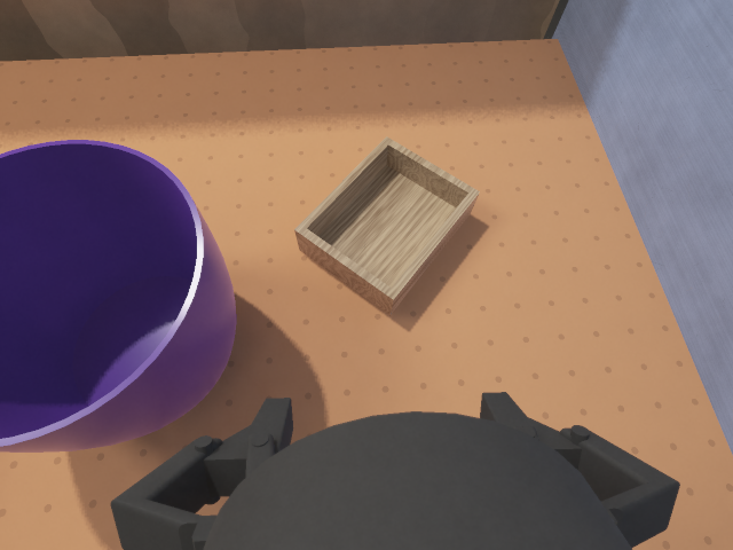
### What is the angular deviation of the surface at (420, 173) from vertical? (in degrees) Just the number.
0

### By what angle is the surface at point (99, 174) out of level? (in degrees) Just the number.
89

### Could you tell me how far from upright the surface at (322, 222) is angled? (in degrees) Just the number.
2

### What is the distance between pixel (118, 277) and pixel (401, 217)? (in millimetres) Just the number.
233

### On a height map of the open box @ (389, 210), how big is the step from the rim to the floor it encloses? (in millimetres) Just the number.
27

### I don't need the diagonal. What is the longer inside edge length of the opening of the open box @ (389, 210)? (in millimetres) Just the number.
108

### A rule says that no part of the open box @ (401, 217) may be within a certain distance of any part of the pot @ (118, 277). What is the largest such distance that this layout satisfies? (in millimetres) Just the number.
63

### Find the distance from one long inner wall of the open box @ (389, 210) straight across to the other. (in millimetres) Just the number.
82

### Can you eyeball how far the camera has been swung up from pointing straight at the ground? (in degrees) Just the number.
25

